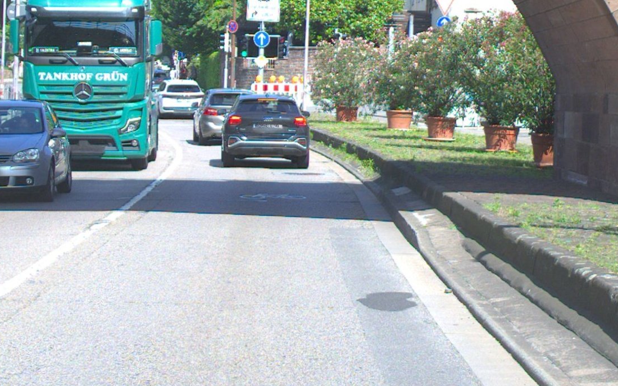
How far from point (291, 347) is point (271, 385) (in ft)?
5.15

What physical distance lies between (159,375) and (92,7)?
89.4ft

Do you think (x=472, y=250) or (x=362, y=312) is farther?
(x=472, y=250)

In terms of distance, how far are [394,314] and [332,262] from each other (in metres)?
4.03

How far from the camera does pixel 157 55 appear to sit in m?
37.4

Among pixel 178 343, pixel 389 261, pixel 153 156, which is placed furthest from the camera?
pixel 153 156

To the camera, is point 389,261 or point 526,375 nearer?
point 526,375

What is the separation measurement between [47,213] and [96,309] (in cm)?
1079

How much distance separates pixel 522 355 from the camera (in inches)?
463

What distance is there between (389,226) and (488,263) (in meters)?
5.50

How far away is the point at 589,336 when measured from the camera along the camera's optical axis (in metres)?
11.9

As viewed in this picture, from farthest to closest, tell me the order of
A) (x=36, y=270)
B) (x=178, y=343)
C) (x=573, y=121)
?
(x=573, y=121) > (x=36, y=270) > (x=178, y=343)

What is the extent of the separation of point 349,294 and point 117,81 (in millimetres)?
22382

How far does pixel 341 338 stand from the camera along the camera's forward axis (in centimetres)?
1250

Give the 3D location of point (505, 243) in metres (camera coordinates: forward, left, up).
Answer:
(17.53, -1.79, -0.46)

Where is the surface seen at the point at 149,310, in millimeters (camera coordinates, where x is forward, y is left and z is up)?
(13932, 1149, -841)

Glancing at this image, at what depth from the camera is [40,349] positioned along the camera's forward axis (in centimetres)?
1154

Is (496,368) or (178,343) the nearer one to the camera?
(496,368)

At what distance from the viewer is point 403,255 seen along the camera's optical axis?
19.1 m

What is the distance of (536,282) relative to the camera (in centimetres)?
1483

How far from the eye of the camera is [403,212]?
1013 inches

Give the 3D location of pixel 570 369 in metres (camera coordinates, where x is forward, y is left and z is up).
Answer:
(10.75, -1.45, -0.98)

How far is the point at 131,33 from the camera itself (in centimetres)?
3923
